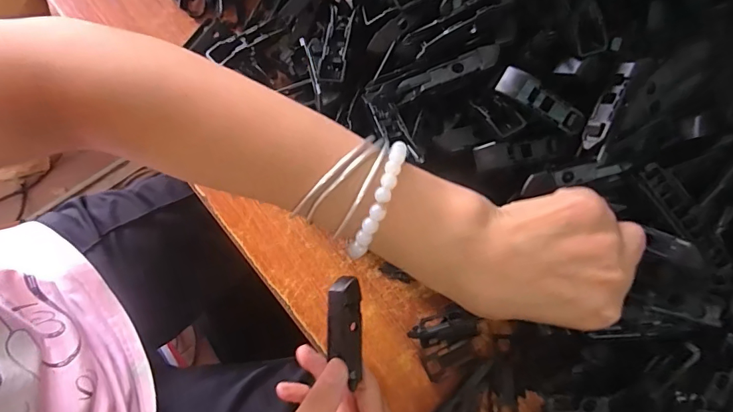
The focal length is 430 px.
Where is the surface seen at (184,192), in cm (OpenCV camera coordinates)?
(-19.6, -1.5, 46.8)

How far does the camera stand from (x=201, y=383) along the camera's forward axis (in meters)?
0.427

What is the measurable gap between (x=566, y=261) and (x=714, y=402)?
5.23 inches

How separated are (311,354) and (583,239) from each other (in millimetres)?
181

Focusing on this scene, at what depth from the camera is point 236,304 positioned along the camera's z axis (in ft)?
1.698

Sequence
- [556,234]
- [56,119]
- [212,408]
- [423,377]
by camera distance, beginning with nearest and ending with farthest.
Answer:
[56,119] < [556,234] < [423,377] < [212,408]

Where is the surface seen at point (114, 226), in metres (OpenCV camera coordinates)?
(-0.249, 0.021, 0.429)

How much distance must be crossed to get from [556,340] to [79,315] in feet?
1.266

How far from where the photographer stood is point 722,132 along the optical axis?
0.853 feet

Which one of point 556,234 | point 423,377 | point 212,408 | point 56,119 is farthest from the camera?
point 212,408

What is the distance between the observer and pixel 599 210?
20.7 cm

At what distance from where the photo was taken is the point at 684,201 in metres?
0.265

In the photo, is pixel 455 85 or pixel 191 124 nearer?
pixel 191 124

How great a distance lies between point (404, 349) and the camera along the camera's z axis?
305 mm

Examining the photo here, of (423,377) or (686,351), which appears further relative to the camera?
(423,377)

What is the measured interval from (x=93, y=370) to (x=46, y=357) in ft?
0.115

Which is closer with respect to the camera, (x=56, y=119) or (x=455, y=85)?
(x=56, y=119)

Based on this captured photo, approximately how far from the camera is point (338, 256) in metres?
0.320

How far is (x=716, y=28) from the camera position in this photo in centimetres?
27.2

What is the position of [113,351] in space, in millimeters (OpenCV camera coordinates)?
(-223, 127, 381)

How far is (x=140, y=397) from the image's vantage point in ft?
1.238

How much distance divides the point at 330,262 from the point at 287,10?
199 millimetres

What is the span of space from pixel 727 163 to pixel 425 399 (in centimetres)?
23.8
